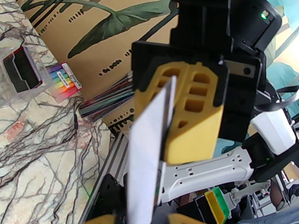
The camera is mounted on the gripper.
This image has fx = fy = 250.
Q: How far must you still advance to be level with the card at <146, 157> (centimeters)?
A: about 1.3 centimeters
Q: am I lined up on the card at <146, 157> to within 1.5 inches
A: yes
